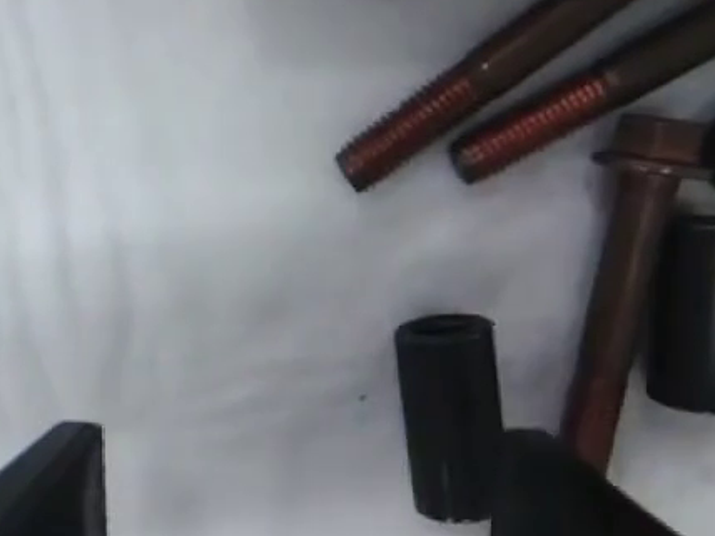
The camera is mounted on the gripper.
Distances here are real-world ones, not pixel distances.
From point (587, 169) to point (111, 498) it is 11cm.
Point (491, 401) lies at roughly 15cm from the camera.
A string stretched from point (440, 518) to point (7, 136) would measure 11cm.
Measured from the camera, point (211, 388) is 16cm away.
